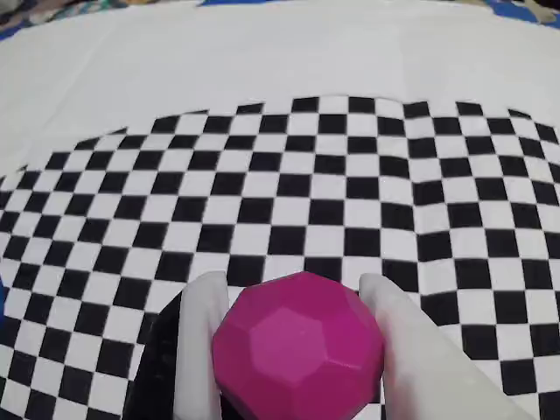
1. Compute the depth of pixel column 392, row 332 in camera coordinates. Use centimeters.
Approx. 9.0 centimetres
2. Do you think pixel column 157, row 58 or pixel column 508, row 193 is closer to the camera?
Pixel column 508, row 193
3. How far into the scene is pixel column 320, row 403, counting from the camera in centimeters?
Approx. 7.9 centimetres
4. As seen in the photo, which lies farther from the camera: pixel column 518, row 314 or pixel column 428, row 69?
Pixel column 428, row 69
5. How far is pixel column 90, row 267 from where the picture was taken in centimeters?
Approx. 24.7 centimetres
